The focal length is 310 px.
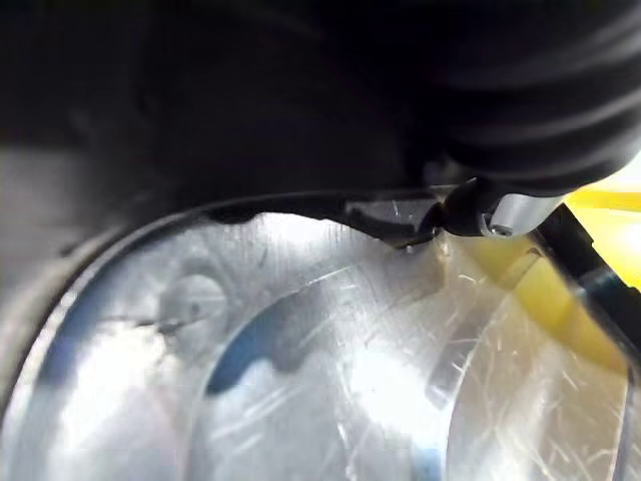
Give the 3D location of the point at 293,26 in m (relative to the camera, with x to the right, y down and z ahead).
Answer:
(-0.007, -0.051, 0.070)

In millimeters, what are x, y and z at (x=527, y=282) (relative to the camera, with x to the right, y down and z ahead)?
(101, 12, 160)

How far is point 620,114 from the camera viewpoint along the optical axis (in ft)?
0.199

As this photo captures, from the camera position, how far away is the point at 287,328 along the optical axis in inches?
3.69

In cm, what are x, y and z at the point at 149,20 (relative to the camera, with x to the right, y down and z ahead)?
(-3.5, -4.7, 6.1)

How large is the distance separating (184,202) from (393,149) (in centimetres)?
6.3

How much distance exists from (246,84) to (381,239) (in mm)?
64

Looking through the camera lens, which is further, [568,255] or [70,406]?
[568,255]

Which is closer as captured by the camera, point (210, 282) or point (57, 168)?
point (57, 168)

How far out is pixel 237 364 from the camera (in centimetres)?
8.4

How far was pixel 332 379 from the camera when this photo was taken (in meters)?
0.095

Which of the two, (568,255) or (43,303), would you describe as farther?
(568,255)

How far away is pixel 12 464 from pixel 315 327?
7.0cm

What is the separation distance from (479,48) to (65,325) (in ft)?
0.332

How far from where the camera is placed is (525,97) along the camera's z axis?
6.5cm

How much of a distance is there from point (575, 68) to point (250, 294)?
0.284 ft

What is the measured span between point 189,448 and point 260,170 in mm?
68

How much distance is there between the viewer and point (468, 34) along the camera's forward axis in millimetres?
62

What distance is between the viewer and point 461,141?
0.270 ft

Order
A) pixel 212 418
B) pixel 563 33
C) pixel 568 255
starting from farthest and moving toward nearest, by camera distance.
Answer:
pixel 568 255 → pixel 212 418 → pixel 563 33

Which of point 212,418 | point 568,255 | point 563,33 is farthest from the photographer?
point 568,255

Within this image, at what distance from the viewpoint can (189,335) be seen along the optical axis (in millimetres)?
79

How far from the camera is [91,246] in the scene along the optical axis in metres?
0.068
